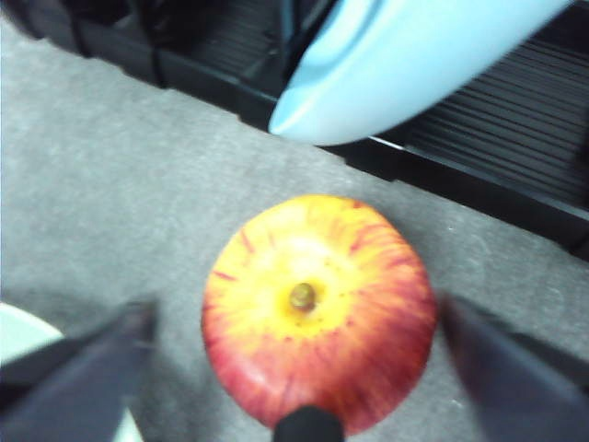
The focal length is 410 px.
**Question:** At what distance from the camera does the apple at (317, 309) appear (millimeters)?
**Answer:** Close to 109 mm.

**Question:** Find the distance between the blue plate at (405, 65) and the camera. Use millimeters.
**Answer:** Its depth is about 75 mm.

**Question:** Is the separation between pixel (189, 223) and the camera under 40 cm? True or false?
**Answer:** True

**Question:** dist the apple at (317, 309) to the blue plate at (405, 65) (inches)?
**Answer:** My estimate is 2.5 in.

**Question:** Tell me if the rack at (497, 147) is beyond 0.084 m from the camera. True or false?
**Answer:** True

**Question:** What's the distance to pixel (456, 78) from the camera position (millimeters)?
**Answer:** About 82 mm from the camera.

